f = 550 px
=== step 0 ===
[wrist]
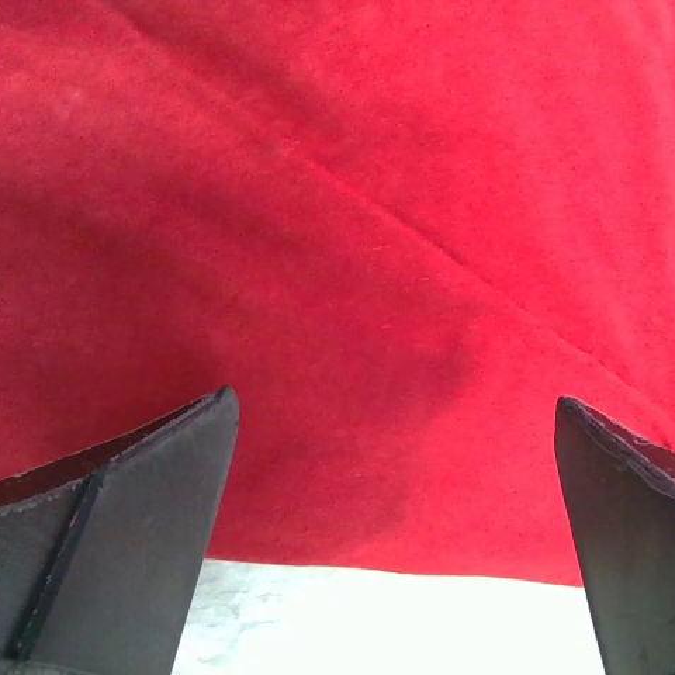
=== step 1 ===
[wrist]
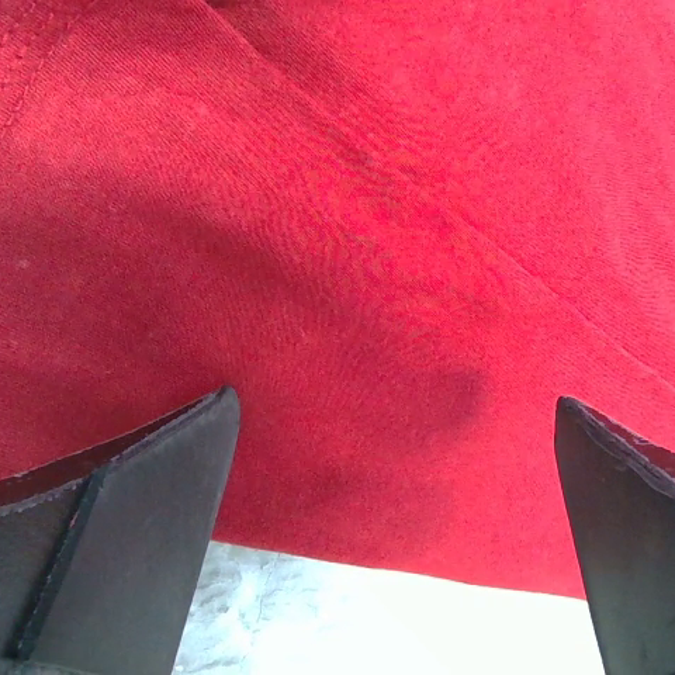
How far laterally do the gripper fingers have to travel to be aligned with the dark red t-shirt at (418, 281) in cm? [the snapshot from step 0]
0.6 cm right.
